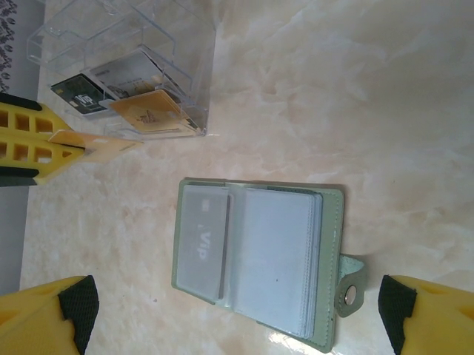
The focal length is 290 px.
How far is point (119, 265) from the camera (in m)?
0.349
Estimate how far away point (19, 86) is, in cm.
61.7
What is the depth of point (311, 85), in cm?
20.9
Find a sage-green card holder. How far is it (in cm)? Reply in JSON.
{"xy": [255, 253], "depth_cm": 21.9}
